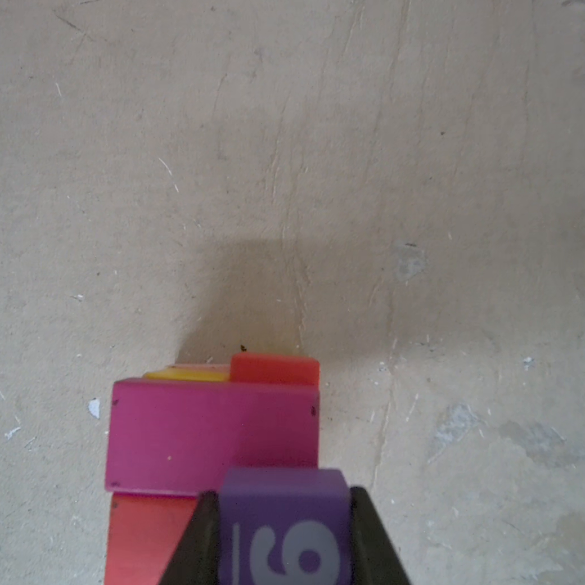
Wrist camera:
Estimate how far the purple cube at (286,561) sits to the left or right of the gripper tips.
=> 3mm right
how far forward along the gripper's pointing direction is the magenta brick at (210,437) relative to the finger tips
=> 18mm
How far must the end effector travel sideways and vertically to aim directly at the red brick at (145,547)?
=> 35mm left, then 18mm down
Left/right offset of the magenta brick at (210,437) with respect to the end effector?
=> 17mm left
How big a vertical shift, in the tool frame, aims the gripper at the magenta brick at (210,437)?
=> 6mm up
